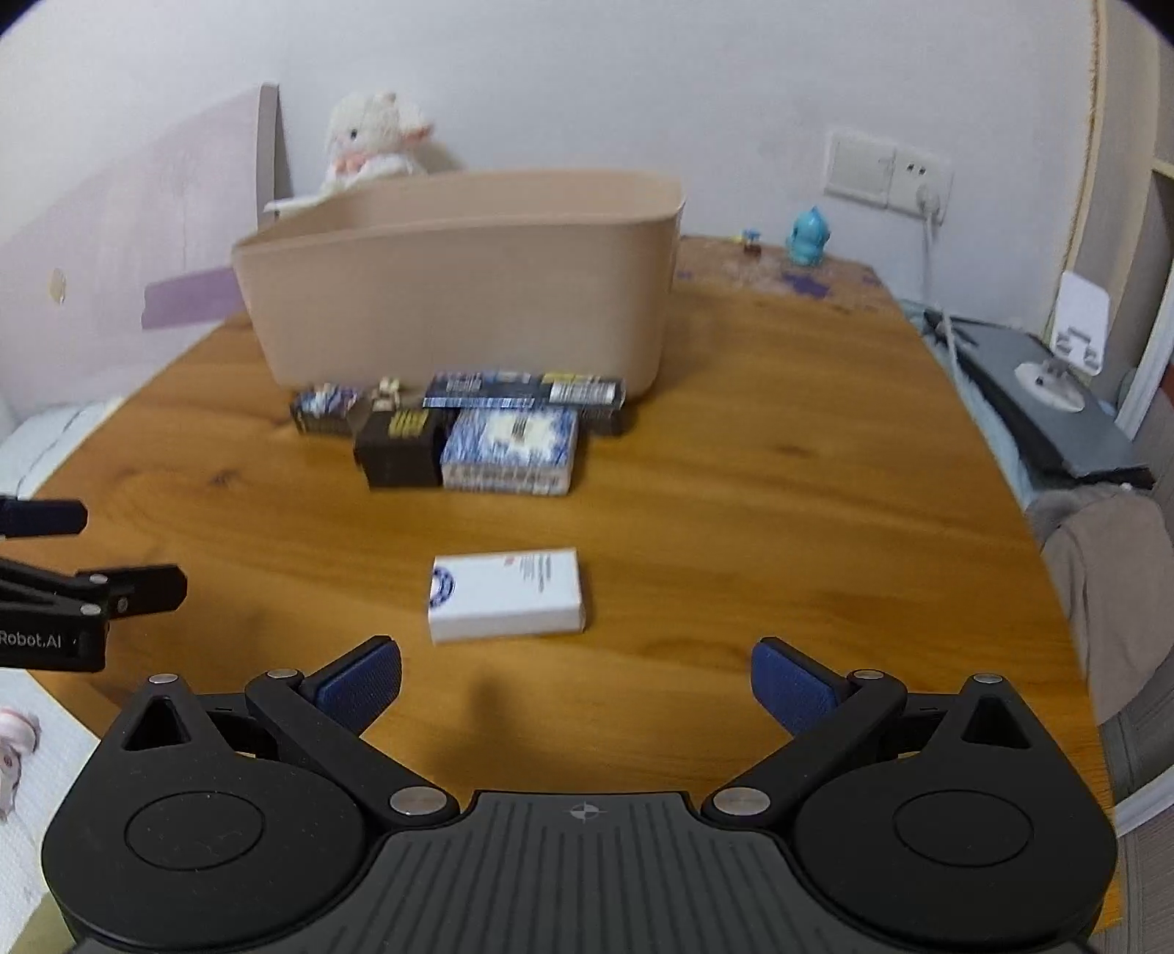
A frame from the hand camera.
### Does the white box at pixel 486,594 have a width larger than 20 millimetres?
yes

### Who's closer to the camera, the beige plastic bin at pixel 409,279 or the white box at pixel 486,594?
the white box

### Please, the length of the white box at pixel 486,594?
60 millimetres

